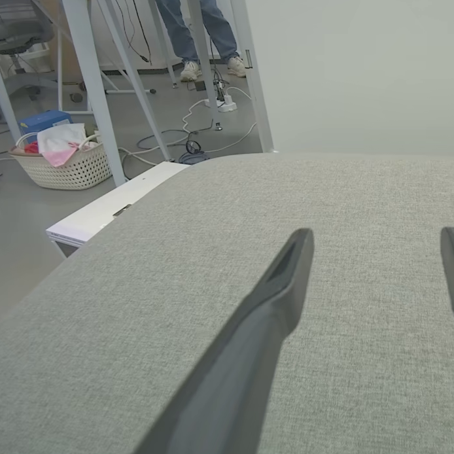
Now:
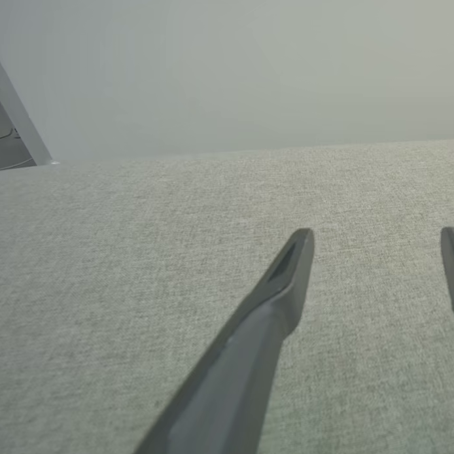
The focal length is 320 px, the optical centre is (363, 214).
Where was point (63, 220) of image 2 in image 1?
[346, 182]
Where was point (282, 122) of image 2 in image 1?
[434, 135]
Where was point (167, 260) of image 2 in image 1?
[409, 206]
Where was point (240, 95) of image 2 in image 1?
[408, 114]
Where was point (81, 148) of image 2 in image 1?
[294, 142]
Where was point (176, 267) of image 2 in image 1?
[415, 209]
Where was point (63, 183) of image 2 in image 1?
[332, 163]
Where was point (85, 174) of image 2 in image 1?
[340, 160]
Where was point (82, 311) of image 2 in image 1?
[378, 220]
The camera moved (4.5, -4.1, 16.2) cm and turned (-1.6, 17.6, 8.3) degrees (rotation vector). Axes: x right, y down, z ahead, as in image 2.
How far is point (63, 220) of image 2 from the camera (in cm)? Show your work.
In image 1: (346, 182)
Lens distortion: too large to triangulate
Estimated depth ~ 18.6 cm
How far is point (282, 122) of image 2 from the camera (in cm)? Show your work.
In image 1: (434, 135)
Lens distortion: small
Corrected for the turn = (434, 135) rotated by (1.6, -17.6, -8.3) degrees = (322, 124)
Disparity in x = 322 - 282 = 40 px
Pixels from centre = 322 - 363 = -41 px
Depth = (focal length * move right - pixels from centre * move ahead) / disparity = (320 * 4.5 - (-41) * 16.2) / 40 = (1440 - (-664.2)) / 40 = 2104.2 / 40 = 52.6 cm
